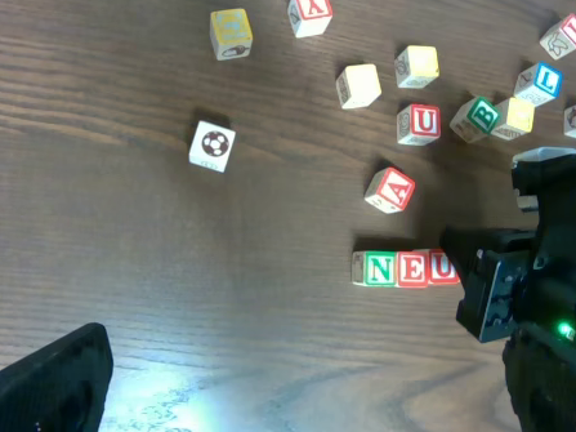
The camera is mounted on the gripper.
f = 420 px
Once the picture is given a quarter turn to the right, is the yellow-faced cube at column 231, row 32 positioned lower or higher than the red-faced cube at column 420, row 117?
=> higher
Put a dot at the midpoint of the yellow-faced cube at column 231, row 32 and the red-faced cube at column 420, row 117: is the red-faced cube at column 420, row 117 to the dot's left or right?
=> right
